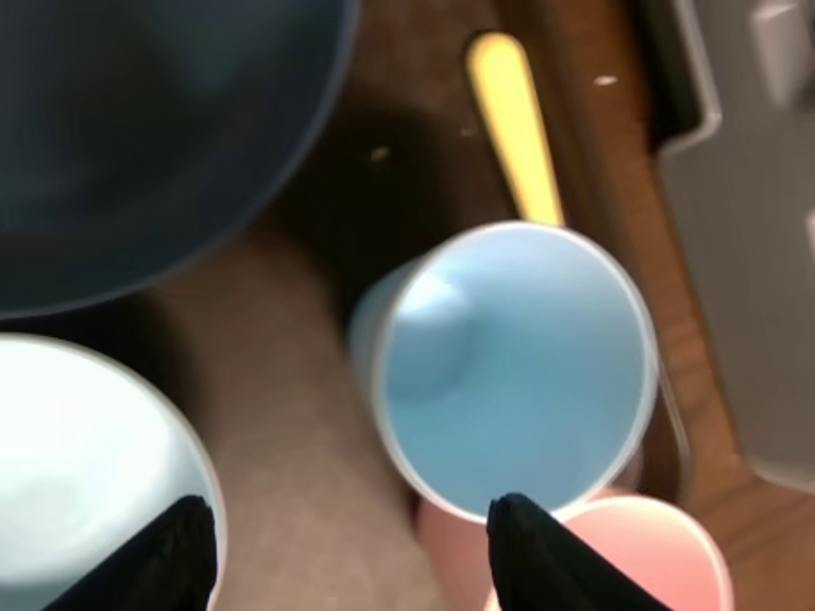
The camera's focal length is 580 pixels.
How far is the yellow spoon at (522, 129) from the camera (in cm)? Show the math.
Real size ≈ 2.1 cm
Edge pixels: (490, 137), (542, 125)
Size in pixels = sqrt((542 - 490)^2 + (137 - 125)^2) = 53 px
Distance from the camera = focal length * real size / size in pixels = 580 * 2.1 / 53 = 23.0 cm
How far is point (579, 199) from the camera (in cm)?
23.0
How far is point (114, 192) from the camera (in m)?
0.19
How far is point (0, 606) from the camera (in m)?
0.19
